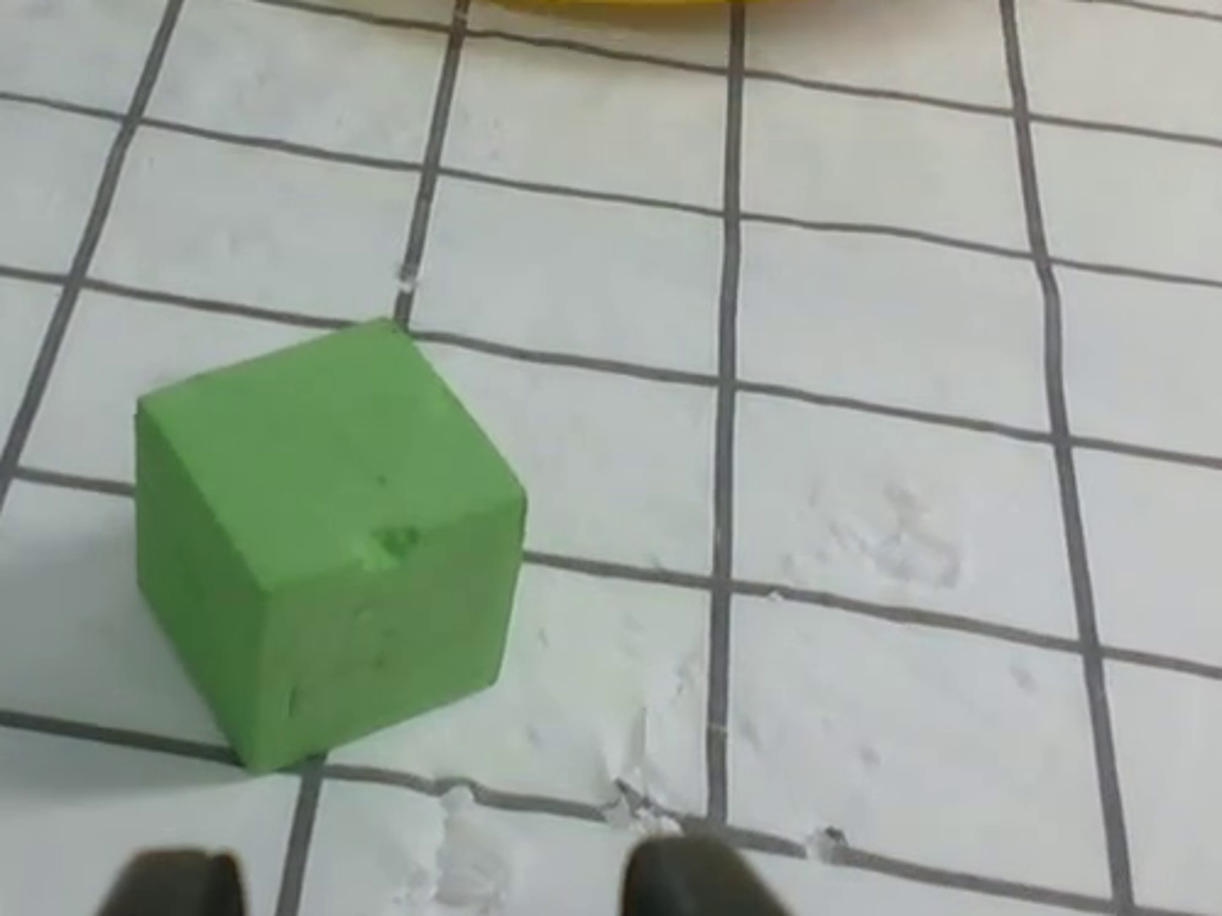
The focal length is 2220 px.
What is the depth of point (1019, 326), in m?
0.33
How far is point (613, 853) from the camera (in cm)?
26.1
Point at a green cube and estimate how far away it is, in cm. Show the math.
Position in the image: (326, 540)
Endpoints: (259, 357), (404, 721)
Size in pixels = sqrt((404 - 259)^2 + (721 - 357)^2) = 392 px
Actual size ≈ 4.7 cm
Depth = focal length * actual size / size in pixels = 2220 * 4.7 / 392 = 26.6 cm
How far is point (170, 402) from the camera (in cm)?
25.8
